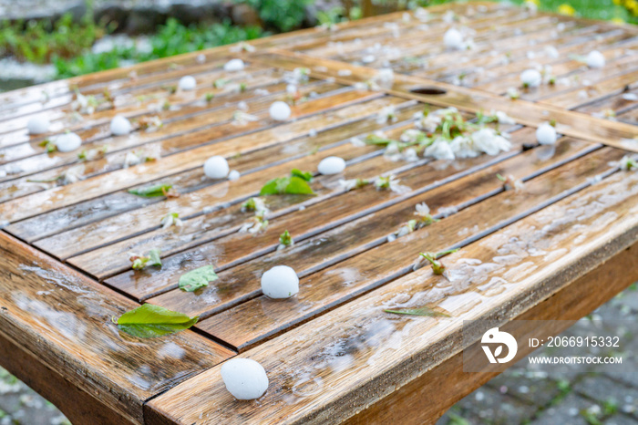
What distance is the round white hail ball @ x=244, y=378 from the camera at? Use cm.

The camera is 64.0 centimetres from the round white hail ball @ x=244, y=378.

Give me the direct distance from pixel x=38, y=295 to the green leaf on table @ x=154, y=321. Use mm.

About 102 millimetres, straight-line.

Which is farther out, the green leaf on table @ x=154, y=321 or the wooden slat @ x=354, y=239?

Farther: the wooden slat

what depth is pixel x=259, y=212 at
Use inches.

Estimated at 34.8 inches.

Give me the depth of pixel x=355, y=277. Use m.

0.775 metres.

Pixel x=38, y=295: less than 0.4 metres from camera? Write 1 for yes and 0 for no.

0

